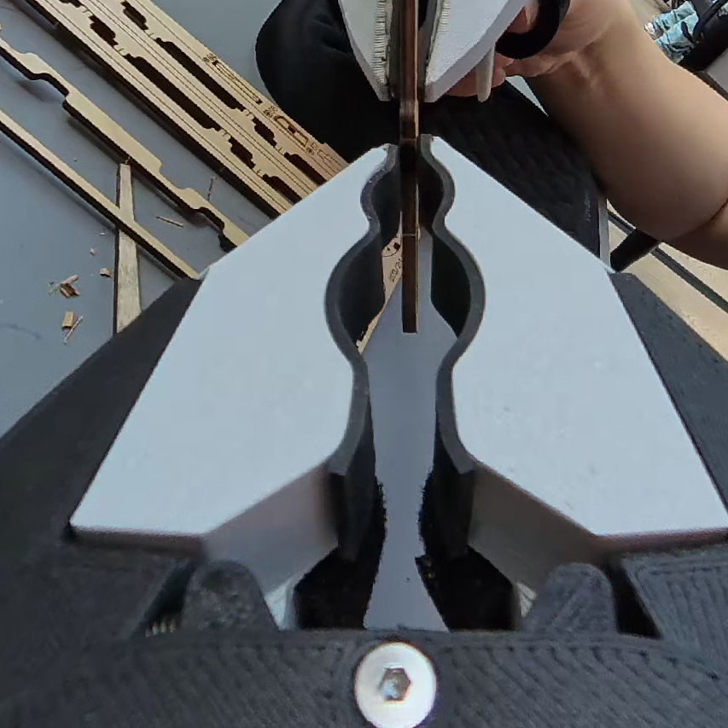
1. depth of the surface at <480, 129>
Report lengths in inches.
Around 11.6 in
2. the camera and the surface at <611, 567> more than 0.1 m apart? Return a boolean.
False
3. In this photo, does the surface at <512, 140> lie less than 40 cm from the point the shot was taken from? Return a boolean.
True
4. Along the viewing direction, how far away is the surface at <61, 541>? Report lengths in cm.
Around 7.2 cm
